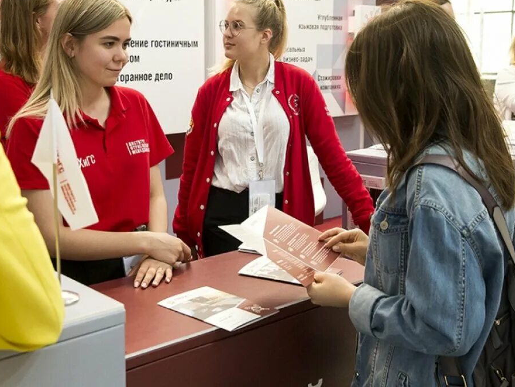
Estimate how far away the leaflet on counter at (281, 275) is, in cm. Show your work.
Endpoints: (251, 261), (340, 274)
True size: about 24.8 cm
Size in pixels = sqrt((340 - 251)^2 + (274 - 261)^2) = 90 px
Focal length: about 650 px
Depth = focal length * true size / size in pixels = 650 * 24.8 / 90 = 179.1 cm
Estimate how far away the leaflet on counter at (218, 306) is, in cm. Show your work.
Endpoints: (158, 302), (277, 310)
True size: about 27.8 cm
Size in pixels = sqrt((277 - 158)^2 + (310 - 302)^2) = 119 px
Depth = focal length * true size / size in pixels = 650 * 27.8 / 119 = 151.8 cm
